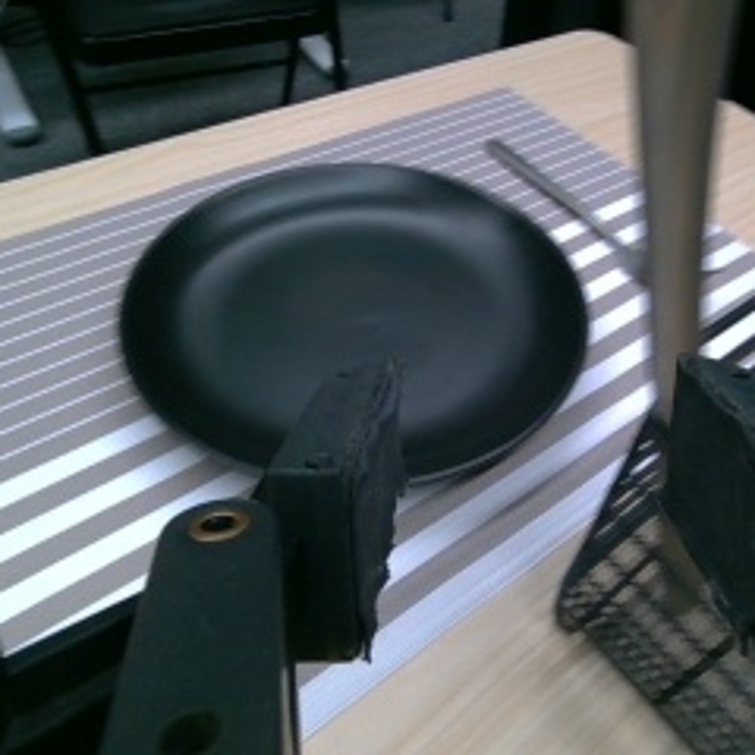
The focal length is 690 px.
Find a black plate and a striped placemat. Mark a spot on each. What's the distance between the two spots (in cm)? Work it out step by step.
Black plate: pixel (341, 265), depth: about 35.1 cm
Striped placemat: pixel (7, 479), depth: about 26.5 cm
Gap in the image plane: about 15.0 cm
Depth gap = 35.1 - 26.5 = 8.6 cm
Distance = sqrt(gap in the image plane^2 + depth gap^2) = sqrt(15.0^2 + 8.6^2) = 17.3 cm
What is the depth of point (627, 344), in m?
0.35
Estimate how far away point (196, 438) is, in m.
0.25
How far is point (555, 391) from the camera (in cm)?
28.8
